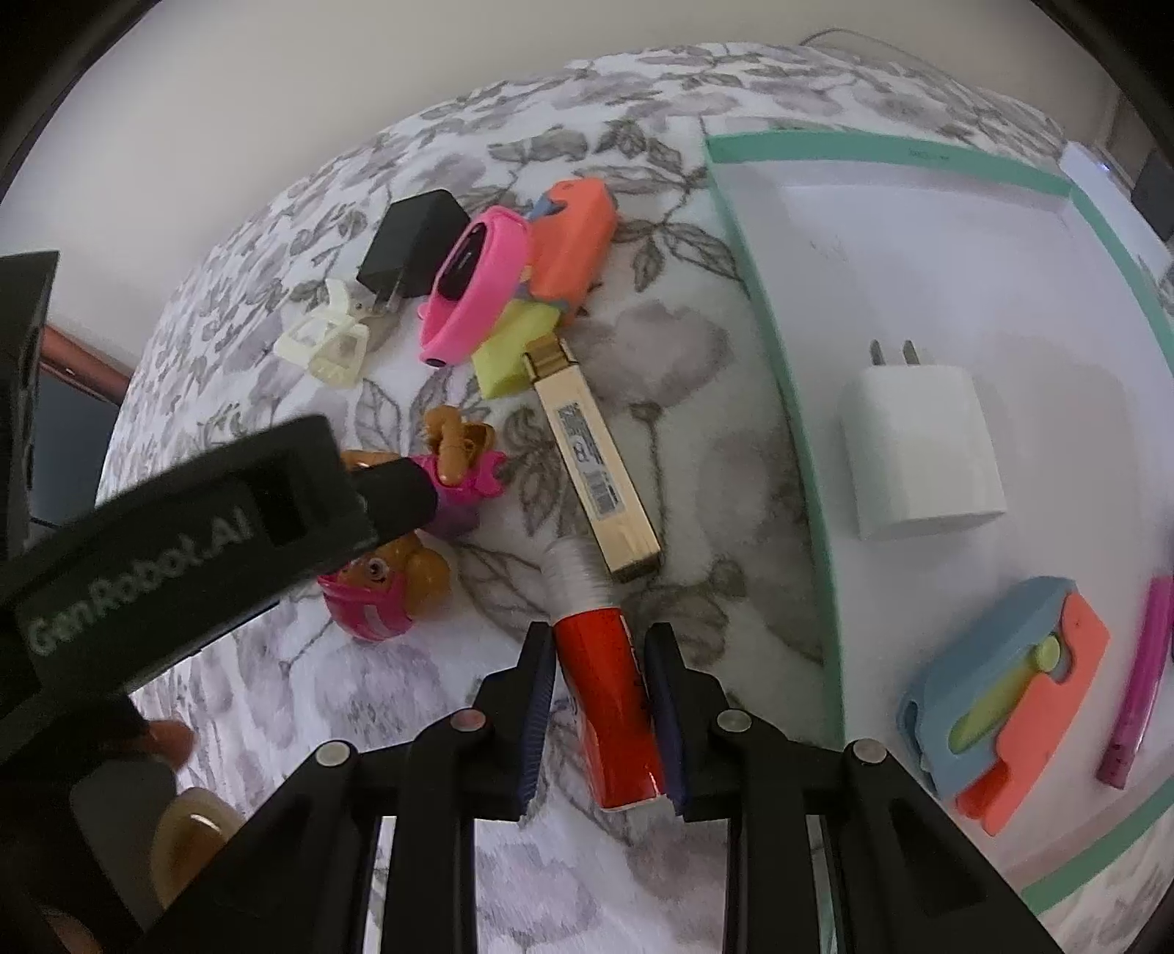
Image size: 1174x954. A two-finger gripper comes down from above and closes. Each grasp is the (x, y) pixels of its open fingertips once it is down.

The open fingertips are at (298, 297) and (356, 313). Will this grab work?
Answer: No

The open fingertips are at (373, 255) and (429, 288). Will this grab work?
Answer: Yes

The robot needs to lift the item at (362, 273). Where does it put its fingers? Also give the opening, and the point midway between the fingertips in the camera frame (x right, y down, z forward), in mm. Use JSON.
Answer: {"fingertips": [[390, 323], [457, 196]], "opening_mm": 89, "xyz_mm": [-83, -130, 183]}

